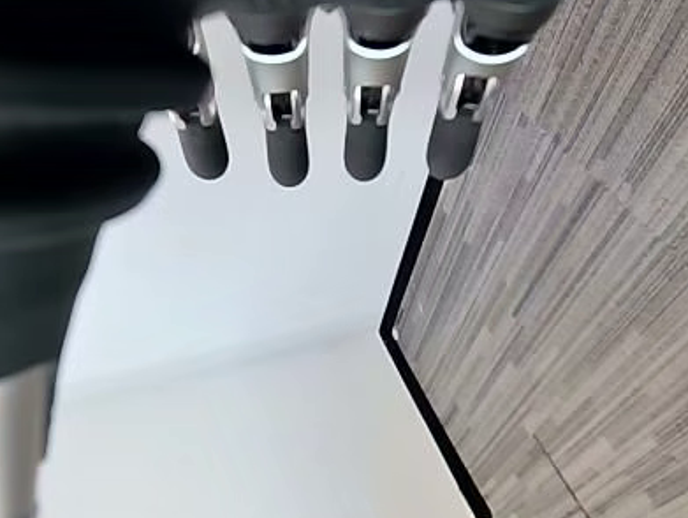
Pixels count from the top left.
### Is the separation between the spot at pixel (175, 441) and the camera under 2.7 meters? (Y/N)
Y

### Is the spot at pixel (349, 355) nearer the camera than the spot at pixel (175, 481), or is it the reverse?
the spot at pixel (175, 481)

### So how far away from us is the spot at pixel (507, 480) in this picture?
about 1.33 meters

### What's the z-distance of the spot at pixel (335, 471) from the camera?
about 1.39 meters

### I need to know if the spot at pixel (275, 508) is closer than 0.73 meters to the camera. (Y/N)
N

